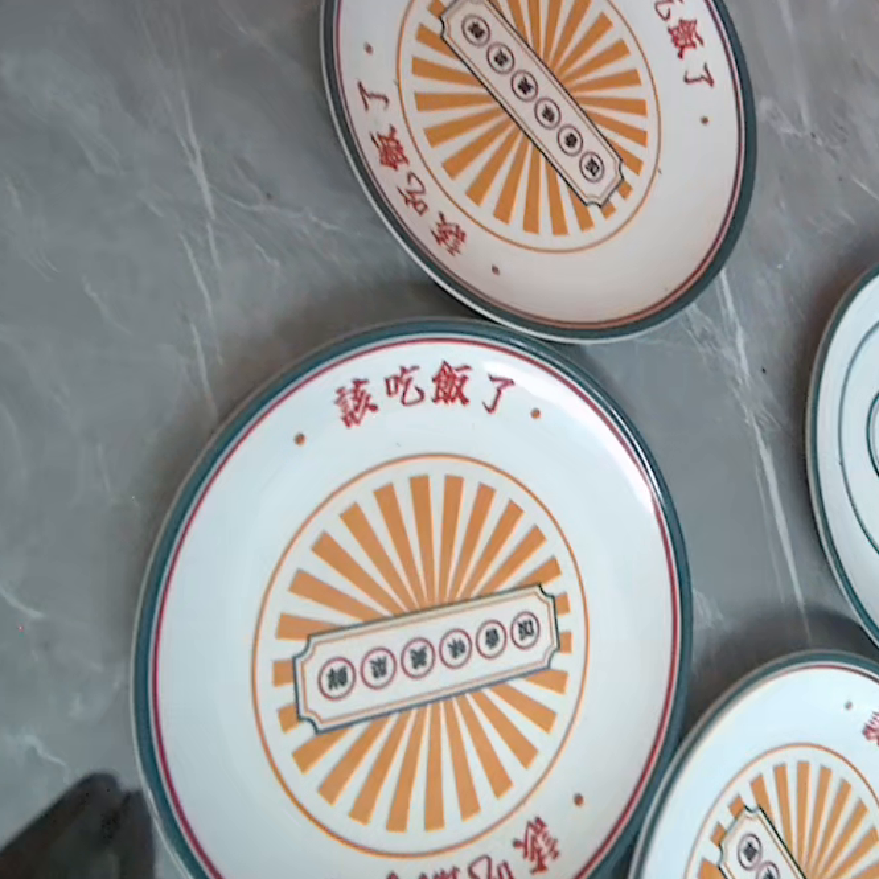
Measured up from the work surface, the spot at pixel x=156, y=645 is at 17 millimeters.
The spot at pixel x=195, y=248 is 0 millimeters above the work surface.
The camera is 284 millimeters above the work surface.
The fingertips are 195 millimeters off the work surface.
